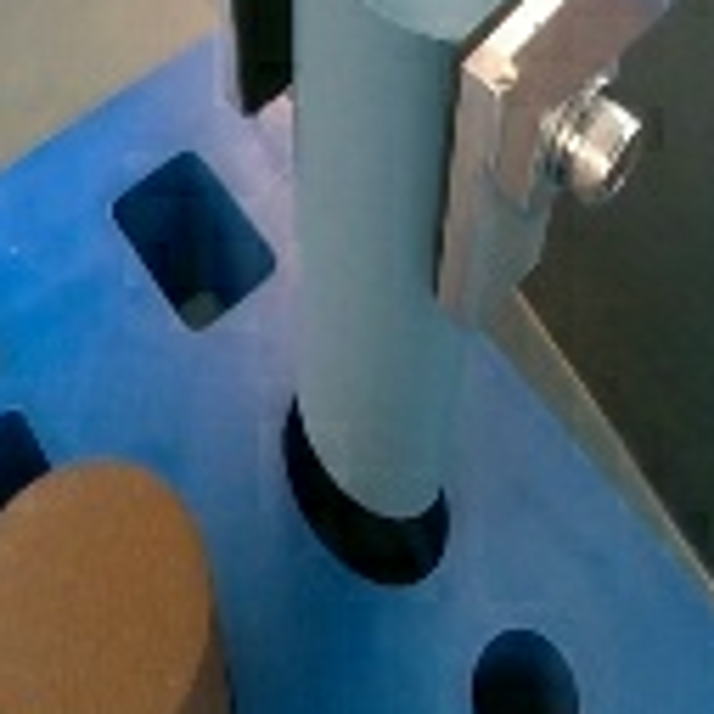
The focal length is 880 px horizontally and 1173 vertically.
1. Which one is less deep in the scene, the spot at (351,598) or the spot at (92,244)?
The spot at (351,598)
2. Guess how far the spot at (233,666) is from the lens. Roughly is fine.
187mm
3. How far off is the spot at (351,598) from the spot at (452,283)? Roughly is fine.
80mm
4. Has the spot at (458,626) got more than 480mm of space between it and the camera? Reply YES or NO.
NO
5. How far away does the spot at (390,64) sit from the point where this was shot? Roughly is fine.
115mm
6. Estimate the camera's range to the spot at (272,25). Roughly is fine.
141mm
7. Distance of the spot at (452,283) from the lens? Roughly is fine.
133mm
